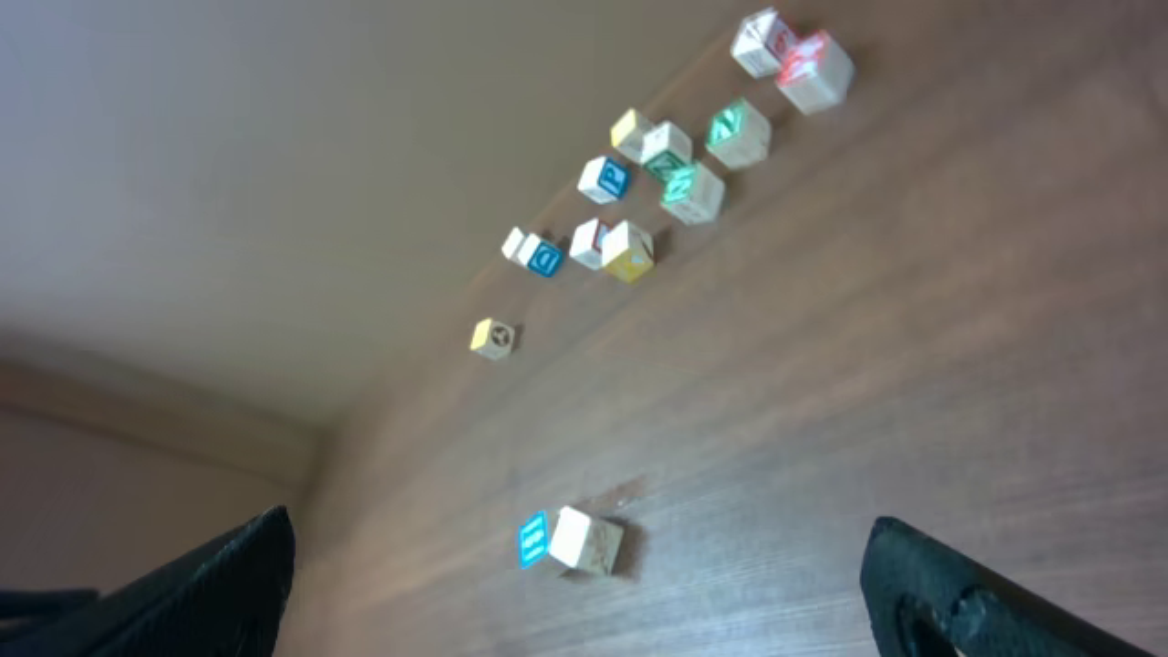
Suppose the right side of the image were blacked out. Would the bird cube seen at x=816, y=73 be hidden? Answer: yes
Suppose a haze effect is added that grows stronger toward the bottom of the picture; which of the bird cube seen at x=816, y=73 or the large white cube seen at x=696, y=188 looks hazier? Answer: the large white cube
